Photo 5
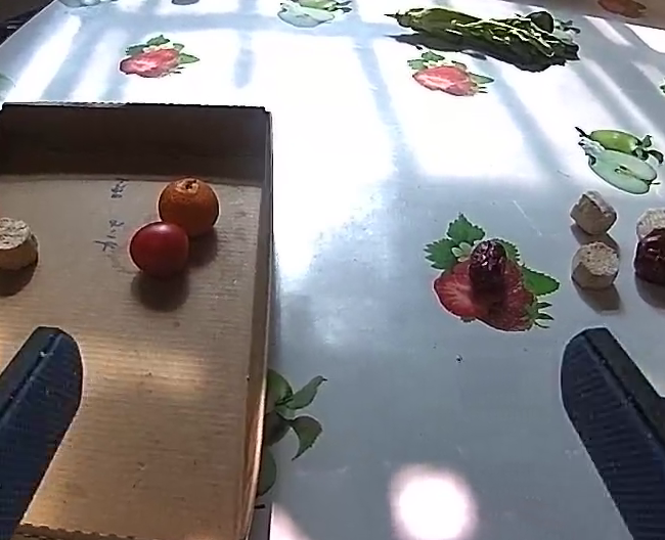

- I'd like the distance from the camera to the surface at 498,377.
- 12.0 inches
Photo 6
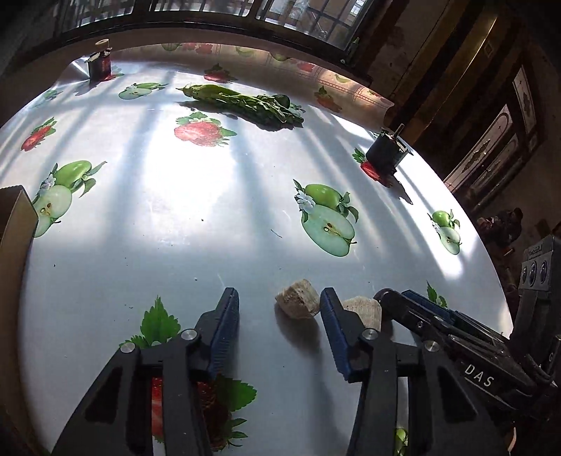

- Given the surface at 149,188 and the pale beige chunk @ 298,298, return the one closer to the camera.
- The pale beige chunk @ 298,298
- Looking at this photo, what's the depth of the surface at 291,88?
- 16.4 inches
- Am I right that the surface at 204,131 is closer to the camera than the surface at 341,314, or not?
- No
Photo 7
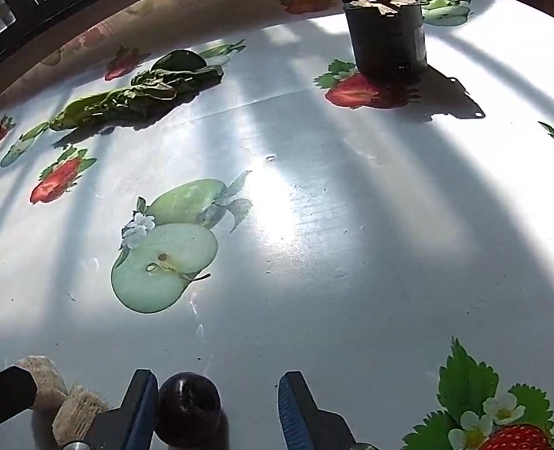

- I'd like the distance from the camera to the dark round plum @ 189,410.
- 4.2 inches
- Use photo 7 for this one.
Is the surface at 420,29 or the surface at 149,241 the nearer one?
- The surface at 149,241
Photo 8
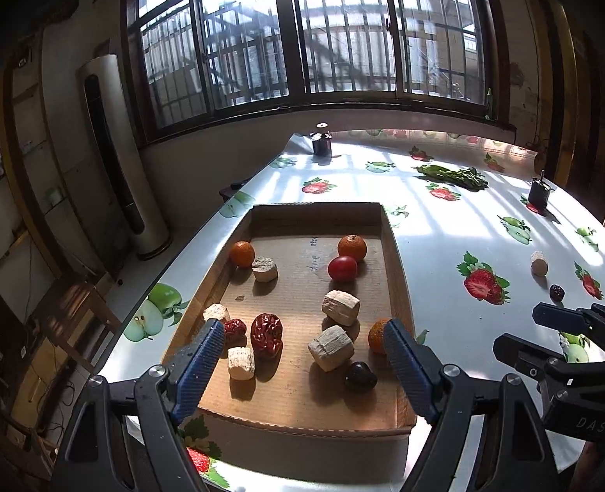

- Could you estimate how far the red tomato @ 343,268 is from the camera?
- 9.9 inches
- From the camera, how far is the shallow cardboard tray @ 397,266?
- 9.3 inches
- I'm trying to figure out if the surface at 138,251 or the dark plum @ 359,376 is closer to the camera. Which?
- The dark plum @ 359,376
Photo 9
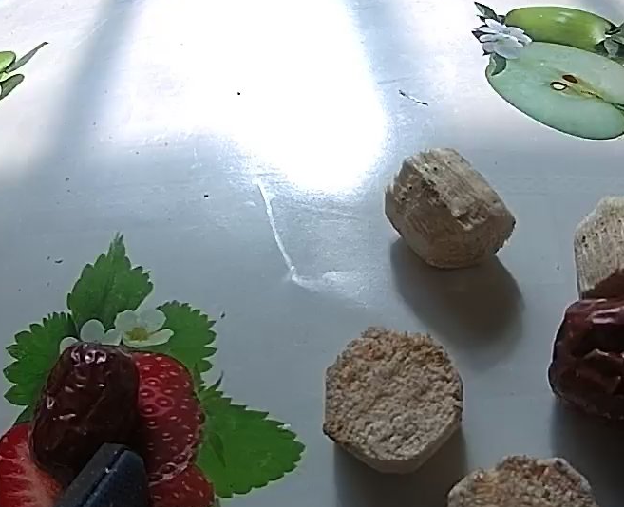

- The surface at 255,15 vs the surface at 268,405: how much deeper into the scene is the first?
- 4.1 inches
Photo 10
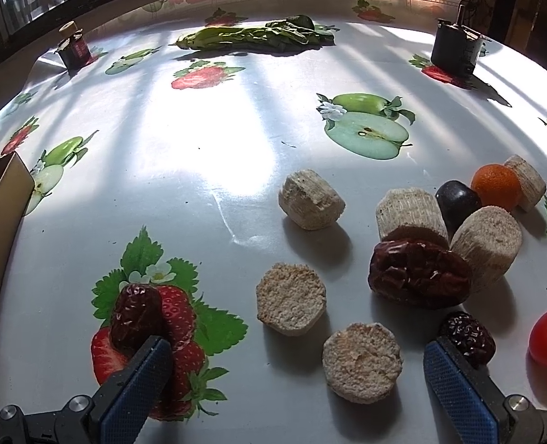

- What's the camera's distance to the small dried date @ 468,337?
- 3.5 inches
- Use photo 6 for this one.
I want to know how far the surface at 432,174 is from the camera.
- 14.2 inches
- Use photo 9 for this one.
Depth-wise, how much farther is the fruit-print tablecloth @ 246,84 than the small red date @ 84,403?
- 3.4 inches
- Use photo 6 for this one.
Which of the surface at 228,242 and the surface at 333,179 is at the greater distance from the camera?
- The surface at 333,179
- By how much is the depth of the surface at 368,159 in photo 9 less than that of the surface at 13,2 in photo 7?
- 30.6 inches
